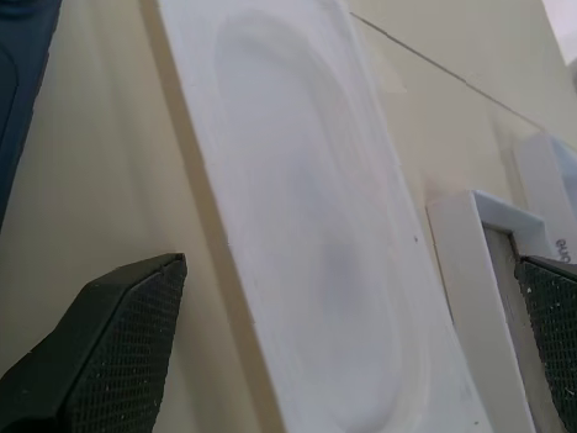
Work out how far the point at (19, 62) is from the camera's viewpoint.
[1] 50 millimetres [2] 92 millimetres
[2]
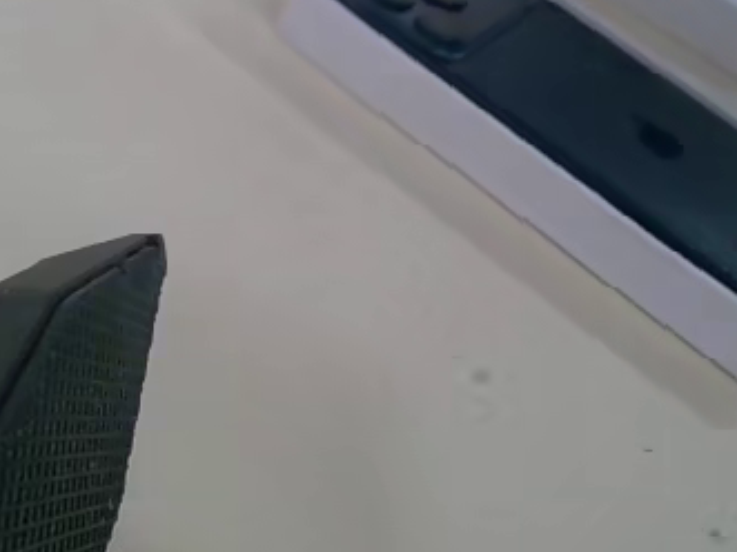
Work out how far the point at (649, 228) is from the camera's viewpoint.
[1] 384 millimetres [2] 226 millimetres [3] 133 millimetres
[2]
